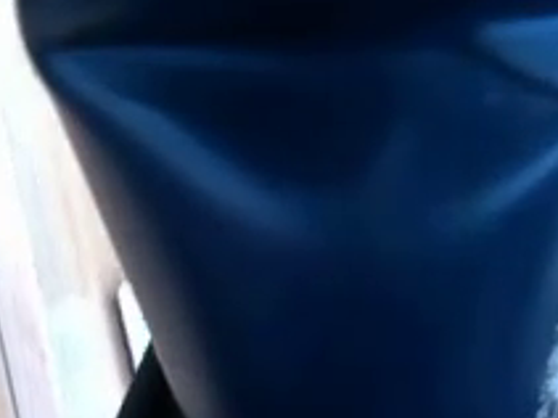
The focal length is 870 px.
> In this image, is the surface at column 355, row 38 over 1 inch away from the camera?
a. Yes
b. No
a
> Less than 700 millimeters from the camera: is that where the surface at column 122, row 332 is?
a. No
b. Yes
b
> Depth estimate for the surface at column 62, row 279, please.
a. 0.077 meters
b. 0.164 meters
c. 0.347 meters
c
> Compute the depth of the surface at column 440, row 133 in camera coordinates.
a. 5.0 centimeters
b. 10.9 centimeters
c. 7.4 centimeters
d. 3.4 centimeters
a
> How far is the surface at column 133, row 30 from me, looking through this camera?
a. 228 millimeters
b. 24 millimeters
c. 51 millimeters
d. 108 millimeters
c
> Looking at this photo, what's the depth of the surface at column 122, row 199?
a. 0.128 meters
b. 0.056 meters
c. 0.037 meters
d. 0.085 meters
b
